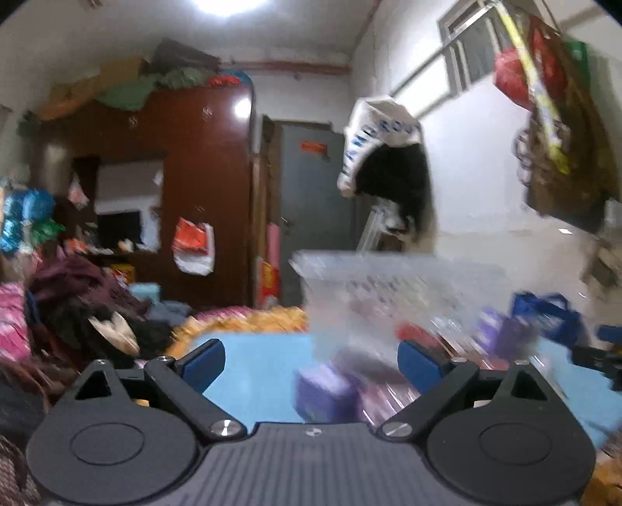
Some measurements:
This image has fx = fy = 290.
Give the depth of the point at <123, 143> relative to the camera. I need it in metres. Round it.
2.1m.
please estimate depth for the point at <242, 162>
I need it in metres. Round it.
2.4m.
Judging by depth only, is the point at <479, 388> nearer to the viewer than the point at <362, 152>?
Yes.
Under 0.9m from the camera, the point at <126, 144>?
No.
Given the point at <329, 233> and the point at <472, 246>, return the one farther from the camera.
The point at <329, 233>.
distance the point at <479, 388> and the point at <242, 162>
I need it in metres. Round it.
2.6m.
